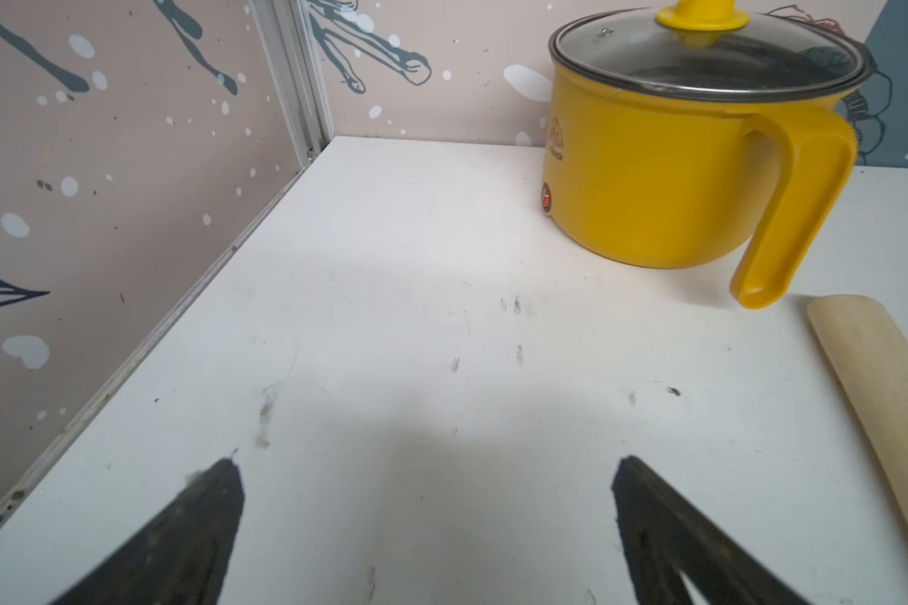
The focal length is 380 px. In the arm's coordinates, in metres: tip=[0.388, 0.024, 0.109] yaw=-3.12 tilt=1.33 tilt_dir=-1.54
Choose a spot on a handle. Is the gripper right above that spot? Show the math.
Handle: at (814, 136)
Going straight down, the gripper lands at: (439, 579)
Gap right in the picture ≈ 0.173 m
Gap up in the picture ≈ 0.120 m
Picture right, in the arm's axes = (cos(yaw), sin(yaw)) = (cos(-3.12), sin(-3.12)) = (-1.000, -0.022)
Picture up, in the arm's axes = (-sin(yaw), cos(yaw)) = (0.022, -1.000)
Move = gap right × picture right + gap up × picture up = 0.173 × (-1.000, -0.022) + 0.120 × (0.022, -1.000) = (-0.170, -0.124) m
Goal = tip + move = (0.388, 0.024) + (-0.170, -0.124) = (0.218, -0.100) m
Distance to move = √((-0.170)² + (-0.124)²) = 0.210 m
Lined up (within 0.02 m)? 0.210 ≥ 0.02, so no
